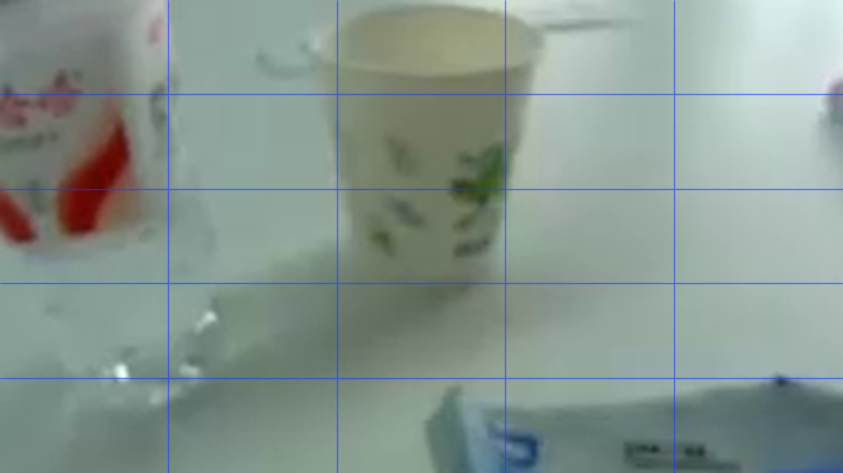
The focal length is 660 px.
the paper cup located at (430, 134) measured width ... 5.7 centimetres
